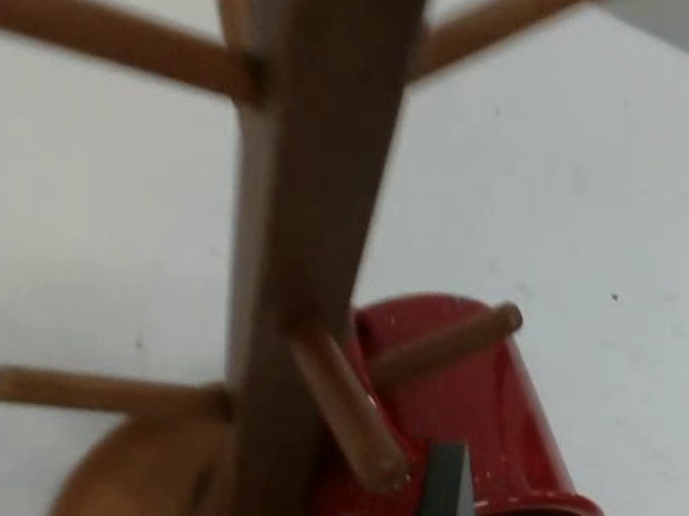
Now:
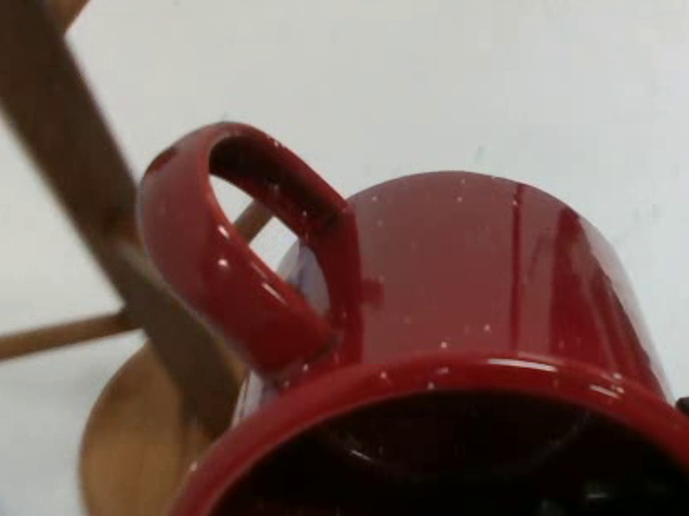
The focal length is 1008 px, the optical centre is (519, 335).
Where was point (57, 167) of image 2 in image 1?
[279, 248]
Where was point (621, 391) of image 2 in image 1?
moved
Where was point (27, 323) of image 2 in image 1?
[53, 305]
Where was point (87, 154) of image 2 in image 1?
[323, 244]
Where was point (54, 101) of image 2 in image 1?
[331, 176]
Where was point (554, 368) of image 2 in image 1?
moved
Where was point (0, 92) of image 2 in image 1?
[276, 145]
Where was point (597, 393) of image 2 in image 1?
moved
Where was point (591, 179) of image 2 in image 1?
out of view
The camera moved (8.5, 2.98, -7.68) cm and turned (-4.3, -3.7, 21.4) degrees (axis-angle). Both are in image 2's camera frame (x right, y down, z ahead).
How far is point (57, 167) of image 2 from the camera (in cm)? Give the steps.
Match in image 1: (279, 248)
Lens distortion: small
Corrected for the turn = (279, 248) rotated by (4.3, 3.7, -21.4) degrees = (315, 256)
Shift in x = 315 − 57 = 258 px
Pixels from centre = 315 − 519 = -204 px
Depth = (focal length × move right − pixels from centre × move ahead) / shift = (1008 × 8.5 − (-204) × (-7.68)) / 258 = (8568 − 1566.72) / 258 = 7001.28 / 258 = 27.1 cm
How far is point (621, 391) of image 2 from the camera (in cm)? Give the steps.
Match in image 1: it moved, so can't triangulate
Estimated depth ≈ 14.0 cm
